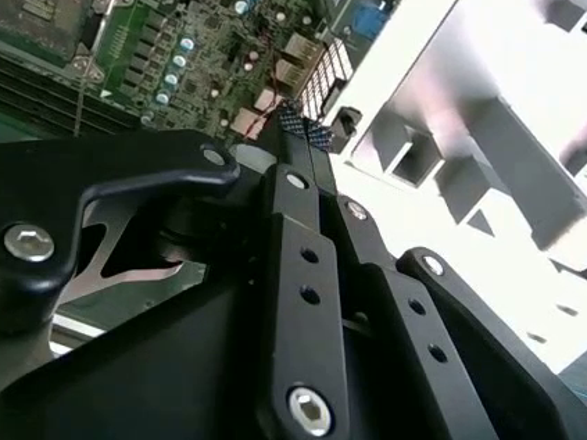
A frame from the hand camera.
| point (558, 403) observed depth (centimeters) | 9 |
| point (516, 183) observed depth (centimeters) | 33 |
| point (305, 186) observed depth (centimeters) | 12 |
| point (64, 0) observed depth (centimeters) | 31 |
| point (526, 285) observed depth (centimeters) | 49 |
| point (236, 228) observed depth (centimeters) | 11 |
